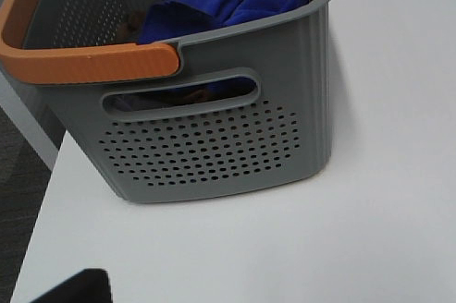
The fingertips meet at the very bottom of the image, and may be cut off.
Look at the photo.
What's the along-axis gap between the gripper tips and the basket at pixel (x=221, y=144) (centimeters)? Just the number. 28.2
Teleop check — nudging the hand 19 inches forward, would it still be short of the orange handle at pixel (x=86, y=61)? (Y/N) N
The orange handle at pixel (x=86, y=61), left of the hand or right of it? left
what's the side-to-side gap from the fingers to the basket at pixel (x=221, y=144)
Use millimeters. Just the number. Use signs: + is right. -58
